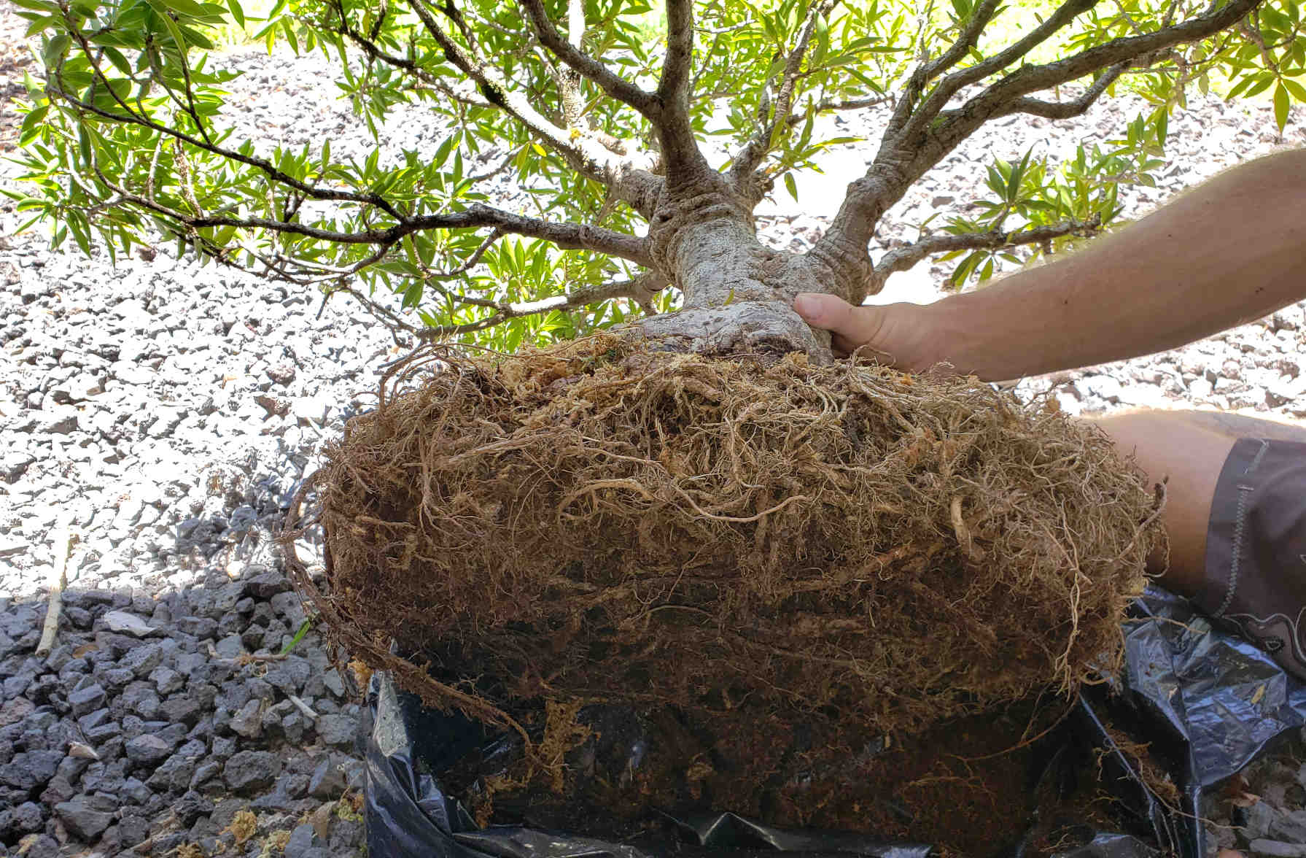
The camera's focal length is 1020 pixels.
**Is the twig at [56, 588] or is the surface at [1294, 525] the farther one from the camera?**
the twig at [56, 588]

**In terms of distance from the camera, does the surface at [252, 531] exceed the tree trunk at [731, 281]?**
yes

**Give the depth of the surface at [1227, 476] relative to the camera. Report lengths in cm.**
65.6 cm

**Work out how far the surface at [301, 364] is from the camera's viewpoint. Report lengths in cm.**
121.9 cm

